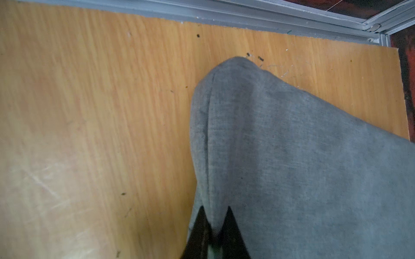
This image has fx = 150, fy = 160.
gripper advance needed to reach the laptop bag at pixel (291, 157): 4.1 centimeters.
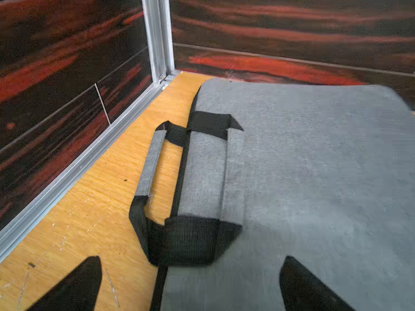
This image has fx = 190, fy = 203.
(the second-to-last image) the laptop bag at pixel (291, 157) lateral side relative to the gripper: Right.
